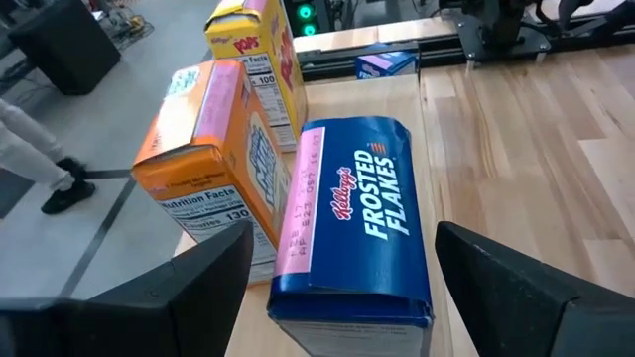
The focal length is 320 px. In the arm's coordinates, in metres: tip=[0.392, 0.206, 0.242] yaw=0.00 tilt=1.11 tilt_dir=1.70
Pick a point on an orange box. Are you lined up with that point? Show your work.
Orange box: pixel (214, 163)
Where the gripper would land if it went straight down: (349, 237)
Gap right in the picture ≈ -0.048 m
Gap up in the picture ≈ 0.031 m
Picture right, in the arm's axes = (cos(yaw), sin(yaw)) = (cos(0.00), sin(0.00)) = (1.000, 0.000)
Picture up, in the arm's axes = (-sin(yaw), cos(yaw)) = (0.000, 1.000)
Move = gap right × picture right + gap up × picture up = -0.048 × (1.000, 0.000) + 0.031 × (0.000, 1.000) = (-0.048, 0.031) m
Goal = tip + move = (0.392, 0.206) + (-0.048, 0.031) = (0.344, 0.237) m
Distance to move = √((-0.048)² + 0.031²) = 0.057 m
Lined up (within 0.02 m)? 0.057 ≥ 0.02, so no
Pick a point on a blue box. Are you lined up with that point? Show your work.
Blue box: pixel (358, 223)
Where the gripper would land if it went straight down: (349, 237)
Gap right in the picture ≈ 0.007 m
Gap up in the picture ≈ -0.011 m, ignoring height (the point only appears above the landing spot because of the viewpoint)
Picture right, in the arm's axes = (cos(yaw), sin(yaw)) = (cos(0.00), sin(0.00)) = (1.000, 0.000)
Picture up, in the arm's axes = (-sin(yaw), cos(yaw)) = (0.000, 1.000)
Move = gap right × picture right + gap up × picture up = 0.007 × (1.000, 0.000) + (-0.011) × (0.000, 1.000) = (0.007, -0.011) m
Goal = tip + move = (0.392, 0.206) + (0.007, -0.011) = (0.399, 0.195) m
Distance to move = √(0.007² + (-0.011)²) = 0.013 m
Lined up (within 0.02 m)? 0.013 < 0.02, so yes
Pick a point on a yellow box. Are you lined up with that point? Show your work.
Yellow box: pixel (252, 50)
Where the gripper would land if it went straight down: (349, 237)
Gap right in the picture ≈ -0.053 m
Gap up in the picture ≈ 0.148 m
Picture right, in the arm's axes = (cos(yaw), sin(yaw)) = (cos(0.00), sin(0.00)) = (1.000, 0.000)
Picture up, in the arm's axes = (-sin(yaw), cos(yaw)) = (0.000, 1.000)
Move = gap right × picture right + gap up × picture up = -0.053 × (1.000, 0.000) + 0.148 × (0.000, 1.000) = (-0.053, 0.148) m
Goal = tip + move = (0.392, 0.206) + (-0.053, 0.148) = (0.339, 0.354) m
Distance to move = √((-0.053)² + 0.148²) = 0.157 m
Lined up (within 0.02 m)? 0.157 ≥ 0.02, so no
